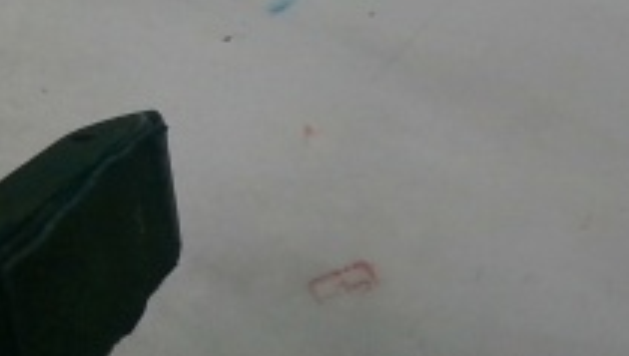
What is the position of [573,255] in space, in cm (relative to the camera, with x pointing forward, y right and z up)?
(14.1, 5.8, -1.8)

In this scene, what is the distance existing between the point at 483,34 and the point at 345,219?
0.081 m

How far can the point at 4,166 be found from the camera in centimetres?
17.8

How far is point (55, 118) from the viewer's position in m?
0.187

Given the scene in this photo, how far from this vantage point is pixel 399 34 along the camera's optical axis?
0.651 feet

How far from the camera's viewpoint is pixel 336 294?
14.2 centimetres

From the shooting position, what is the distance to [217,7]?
216 mm

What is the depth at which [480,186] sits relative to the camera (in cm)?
15.6

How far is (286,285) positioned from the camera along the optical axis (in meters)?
0.145

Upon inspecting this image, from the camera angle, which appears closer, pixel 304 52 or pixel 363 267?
pixel 363 267

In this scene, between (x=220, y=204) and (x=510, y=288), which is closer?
(x=510, y=288)

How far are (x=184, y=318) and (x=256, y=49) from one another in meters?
0.088

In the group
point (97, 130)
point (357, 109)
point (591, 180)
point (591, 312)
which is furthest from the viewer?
point (357, 109)

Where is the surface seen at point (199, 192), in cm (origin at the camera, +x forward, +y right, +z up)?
(16.5, -2.6, -0.3)

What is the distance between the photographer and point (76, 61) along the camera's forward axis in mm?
203

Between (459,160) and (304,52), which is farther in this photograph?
(304,52)

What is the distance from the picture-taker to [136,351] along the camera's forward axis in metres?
0.140

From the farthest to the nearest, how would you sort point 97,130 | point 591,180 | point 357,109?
point 357,109 → point 591,180 → point 97,130

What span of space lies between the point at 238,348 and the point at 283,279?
0.66 inches

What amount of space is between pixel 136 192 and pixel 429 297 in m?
0.076

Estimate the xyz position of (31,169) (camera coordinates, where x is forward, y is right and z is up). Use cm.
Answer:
(7.7, -3.0, 0.1)

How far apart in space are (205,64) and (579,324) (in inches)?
4.97

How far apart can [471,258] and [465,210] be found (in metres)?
0.013
